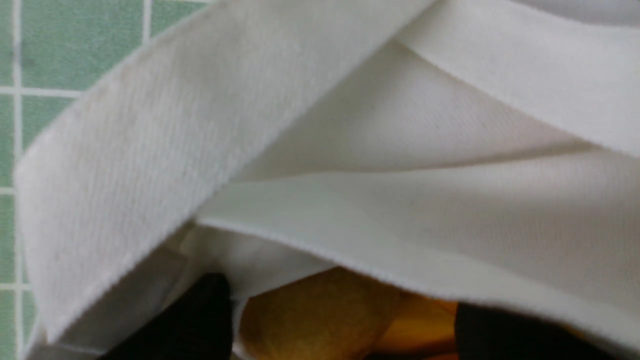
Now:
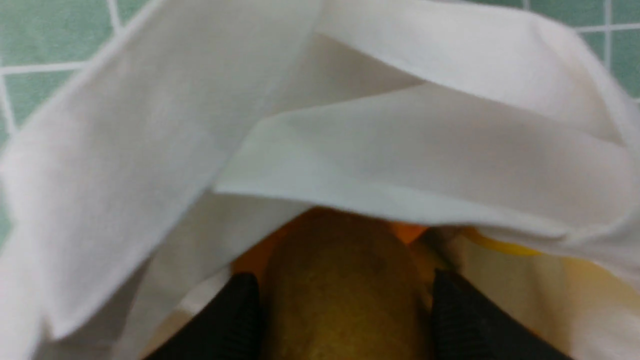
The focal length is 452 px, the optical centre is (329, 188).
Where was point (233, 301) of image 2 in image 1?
on the gripper
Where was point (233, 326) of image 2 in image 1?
on the gripper
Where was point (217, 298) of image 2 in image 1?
on the gripper
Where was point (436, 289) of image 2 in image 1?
on the gripper
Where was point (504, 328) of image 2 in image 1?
on the gripper
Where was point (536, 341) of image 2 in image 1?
on the gripper
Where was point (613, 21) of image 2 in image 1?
out of view
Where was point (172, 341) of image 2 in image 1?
on the gripper
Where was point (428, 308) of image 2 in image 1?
on the gripper
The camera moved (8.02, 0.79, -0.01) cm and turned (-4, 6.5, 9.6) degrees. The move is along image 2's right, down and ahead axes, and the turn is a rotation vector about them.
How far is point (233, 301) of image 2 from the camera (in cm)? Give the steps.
Same point in image 1: it moves with the camera, so can't triangulate
Estimated depth ≈ 9.8 cm
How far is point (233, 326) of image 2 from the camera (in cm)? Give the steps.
Same point in image 1: it moves with the camera, so can't triangulate
Estimated depth ≈ 9.2 cm
